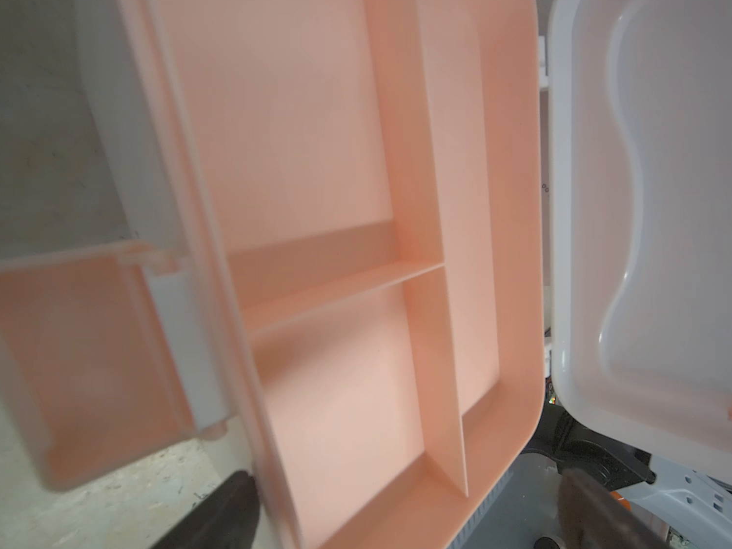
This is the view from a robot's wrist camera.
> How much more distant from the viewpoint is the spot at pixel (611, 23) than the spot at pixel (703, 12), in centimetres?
2.2
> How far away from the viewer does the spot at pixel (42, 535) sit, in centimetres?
15.1
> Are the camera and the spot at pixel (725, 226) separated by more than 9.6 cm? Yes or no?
yes
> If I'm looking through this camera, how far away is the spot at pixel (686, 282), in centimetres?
13.7
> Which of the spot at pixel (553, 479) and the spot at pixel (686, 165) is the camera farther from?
spot at pixel (553, 479)
